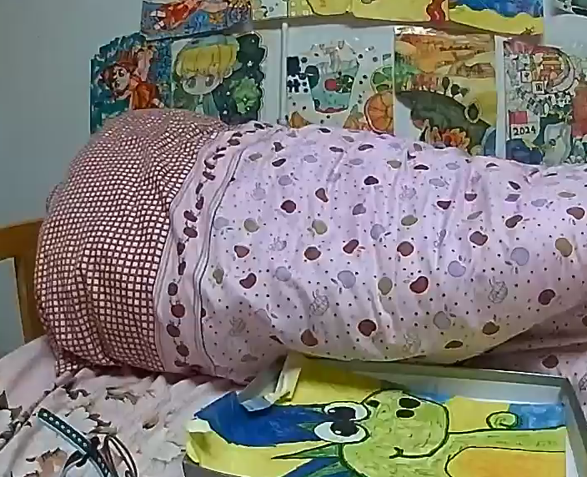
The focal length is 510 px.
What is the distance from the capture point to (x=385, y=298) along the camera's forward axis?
20.94 inches

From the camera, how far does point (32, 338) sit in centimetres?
79.9

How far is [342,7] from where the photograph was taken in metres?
1.23

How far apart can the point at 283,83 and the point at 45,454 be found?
41.39 inches

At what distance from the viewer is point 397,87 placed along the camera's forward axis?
1.24m

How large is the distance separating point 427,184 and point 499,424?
0.979ft

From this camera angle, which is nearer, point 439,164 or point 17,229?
point 439,164

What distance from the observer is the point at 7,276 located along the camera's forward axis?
149.1cm

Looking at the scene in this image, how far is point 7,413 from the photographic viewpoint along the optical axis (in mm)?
543

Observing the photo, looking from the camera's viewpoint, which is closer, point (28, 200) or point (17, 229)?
point (17, 229)

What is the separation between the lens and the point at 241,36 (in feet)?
4.19

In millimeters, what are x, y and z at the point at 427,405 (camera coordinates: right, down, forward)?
(148, 181, 530)

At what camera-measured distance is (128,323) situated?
2.025 ft

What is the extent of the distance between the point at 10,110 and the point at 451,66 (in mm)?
1257

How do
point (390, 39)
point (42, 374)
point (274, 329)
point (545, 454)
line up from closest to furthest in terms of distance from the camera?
point (545, 454) → point (274, 329) → point (42, 374) → point (390, 39)

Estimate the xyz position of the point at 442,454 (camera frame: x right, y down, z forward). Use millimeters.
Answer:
(140, 199, 435)

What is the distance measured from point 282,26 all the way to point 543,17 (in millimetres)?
668
